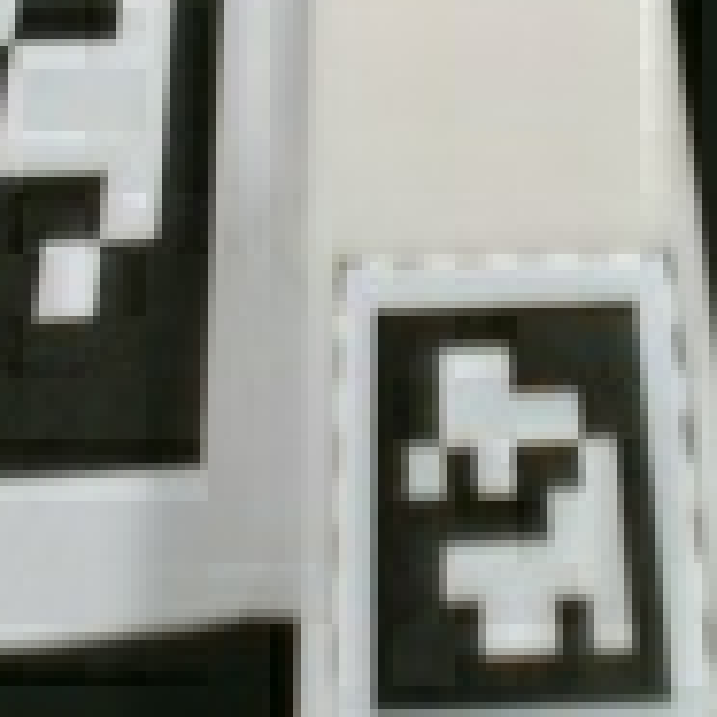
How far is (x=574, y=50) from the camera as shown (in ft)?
0.29

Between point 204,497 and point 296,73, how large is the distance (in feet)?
0.12

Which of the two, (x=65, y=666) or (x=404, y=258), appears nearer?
(x=404, y=258)

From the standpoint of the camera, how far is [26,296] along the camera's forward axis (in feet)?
0.43

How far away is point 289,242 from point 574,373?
53 mm

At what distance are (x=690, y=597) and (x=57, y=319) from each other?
7.5 centimetres

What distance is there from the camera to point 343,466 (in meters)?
0.09

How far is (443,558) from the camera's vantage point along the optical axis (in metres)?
0.08

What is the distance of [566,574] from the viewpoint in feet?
0.27

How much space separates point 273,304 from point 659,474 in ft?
0.18

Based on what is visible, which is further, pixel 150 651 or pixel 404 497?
pixel 150 651

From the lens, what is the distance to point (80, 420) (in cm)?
12.6

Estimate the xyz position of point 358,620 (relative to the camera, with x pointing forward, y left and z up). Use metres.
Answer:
(0.080, 0.000, -0.010)

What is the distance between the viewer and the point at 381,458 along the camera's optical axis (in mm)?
85

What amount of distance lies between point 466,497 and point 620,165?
0.02 m

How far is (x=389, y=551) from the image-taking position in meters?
0.08

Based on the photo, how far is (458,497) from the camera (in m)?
0.08

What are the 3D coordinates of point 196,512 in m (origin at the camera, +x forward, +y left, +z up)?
(0.121, 0.016, -0.009)

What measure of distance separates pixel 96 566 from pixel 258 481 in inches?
0.63

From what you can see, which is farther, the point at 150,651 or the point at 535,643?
the point at 150,651

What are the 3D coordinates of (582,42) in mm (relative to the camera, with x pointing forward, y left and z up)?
(89, -16, 13)
